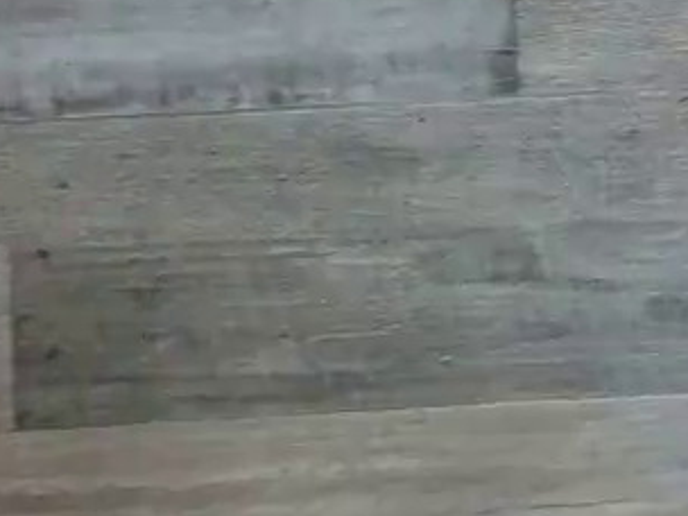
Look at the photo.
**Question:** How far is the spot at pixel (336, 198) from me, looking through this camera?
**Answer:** Its depth is about 635mm.

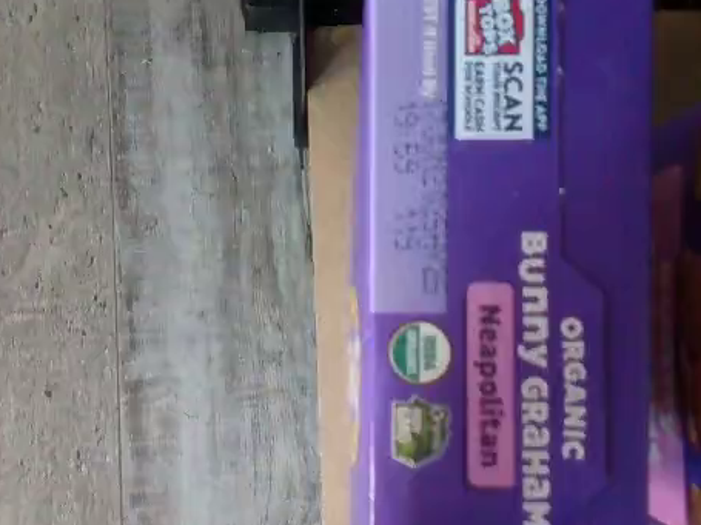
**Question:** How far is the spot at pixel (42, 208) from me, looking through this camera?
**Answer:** Its depth is about 417mm.

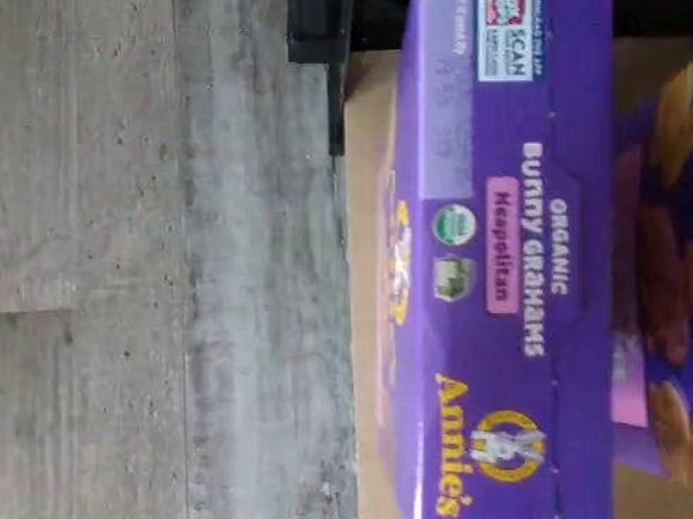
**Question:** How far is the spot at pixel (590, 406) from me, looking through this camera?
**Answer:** Its depth is about 194mm.

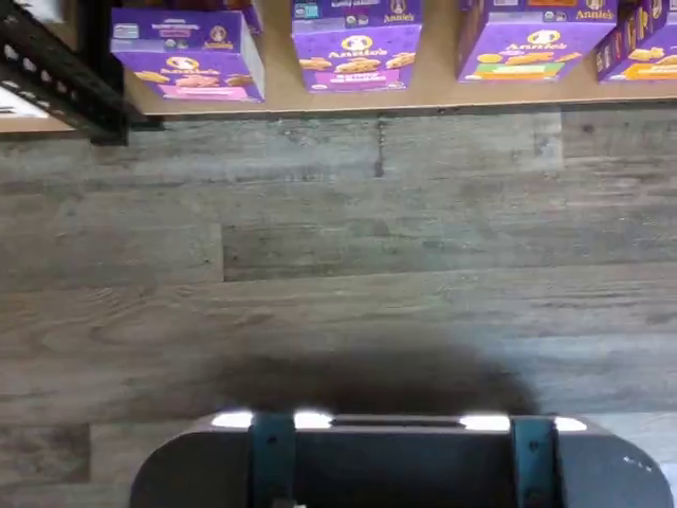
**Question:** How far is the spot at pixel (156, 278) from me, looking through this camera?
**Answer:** Its depth is about 937mm.

